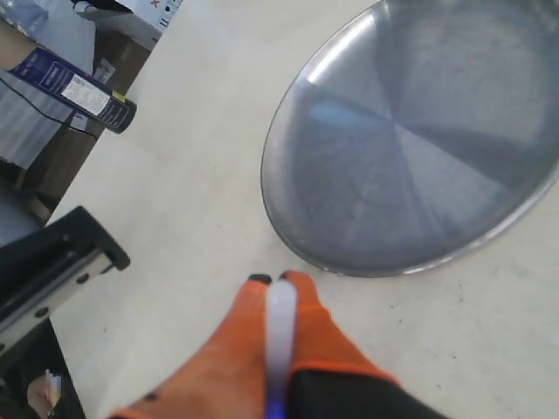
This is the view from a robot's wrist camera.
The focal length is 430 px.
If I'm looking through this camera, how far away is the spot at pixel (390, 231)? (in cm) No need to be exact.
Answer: Around 31 cm.
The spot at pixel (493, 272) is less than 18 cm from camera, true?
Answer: Nope.
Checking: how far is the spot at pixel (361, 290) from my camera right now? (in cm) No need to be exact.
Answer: Around 31 cm.
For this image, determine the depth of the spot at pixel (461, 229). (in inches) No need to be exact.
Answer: Around 11 in.
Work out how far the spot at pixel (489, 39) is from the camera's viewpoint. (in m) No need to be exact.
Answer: Around 0.33 m.
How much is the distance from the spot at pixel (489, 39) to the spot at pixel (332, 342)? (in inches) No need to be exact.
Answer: Around 13 in.
